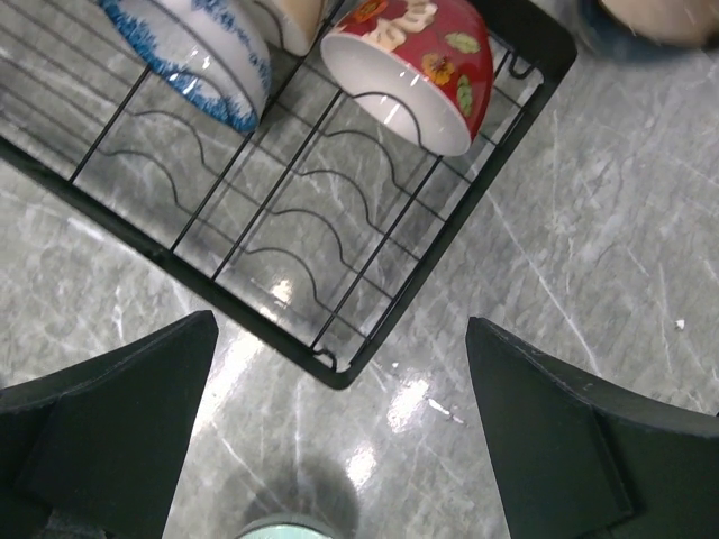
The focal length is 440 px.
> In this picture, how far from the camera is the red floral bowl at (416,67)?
Around 9.0 inches.
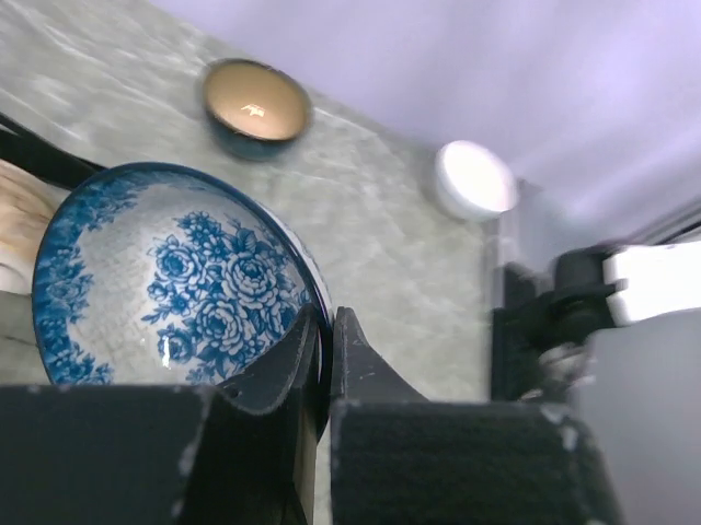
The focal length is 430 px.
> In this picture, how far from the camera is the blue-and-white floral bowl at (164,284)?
Around 6.7 inches.
